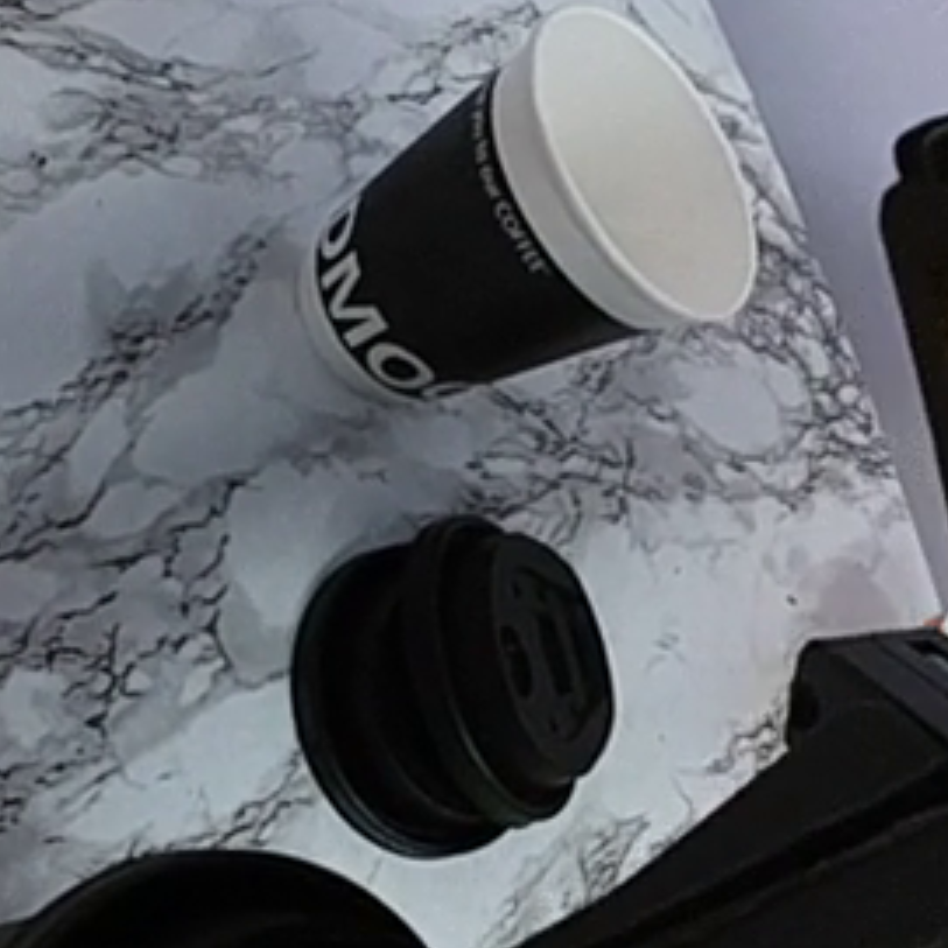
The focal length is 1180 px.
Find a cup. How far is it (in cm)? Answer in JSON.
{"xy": [568, 215], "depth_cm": 25.7}
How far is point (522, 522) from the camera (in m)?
0.383
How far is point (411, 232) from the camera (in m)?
0.290
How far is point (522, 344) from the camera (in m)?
0.303
